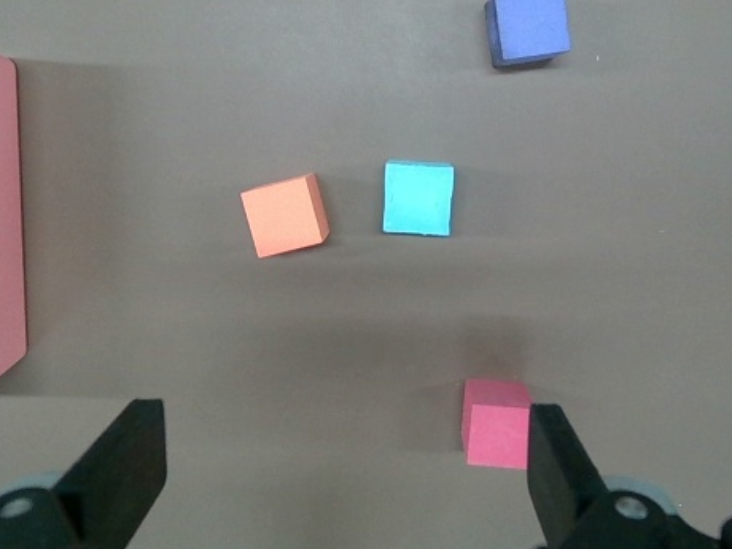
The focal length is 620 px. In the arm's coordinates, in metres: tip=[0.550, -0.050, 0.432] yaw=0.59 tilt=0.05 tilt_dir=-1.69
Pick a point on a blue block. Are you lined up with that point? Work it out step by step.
Blue block: at (417, 188)
Spot straight below the gripper: (390, 201)
Gap right in the picture ≈ 0.024 m
Gap up in the picture ≈ 0.010 m
Picture right, in the arm's axes = (cos(yaw), sin(yaw)) = (cos(0.59), sin(0.59)) = (0.831, 0.556)
Picture up, in the arm's axes = (-sin(yaw), cos(yaw)) = (-0.556, 0.831)
Move = gap right × picture right + gap up × picture up = 0.024 × (0.831, 0.556) + 0.010 × (-0.556, 0.831) = (0.014, 0.022) m
Goal = tip + move = (0.550, -0.050) + (0.014, 0.022) = (0.564, -0.028) m
Length of the move = √(0.014² + 0.022²) = 0.026 m
Lined up (within 0.02 m)? 0.026 ≥ 0.02, so no
